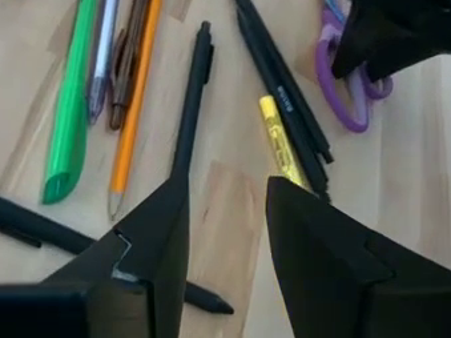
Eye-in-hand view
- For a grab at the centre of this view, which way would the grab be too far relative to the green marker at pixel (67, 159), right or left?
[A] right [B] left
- A
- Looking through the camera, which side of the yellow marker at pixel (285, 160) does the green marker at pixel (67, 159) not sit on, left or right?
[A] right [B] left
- A
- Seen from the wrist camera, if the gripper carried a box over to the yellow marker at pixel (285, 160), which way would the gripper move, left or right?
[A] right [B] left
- A
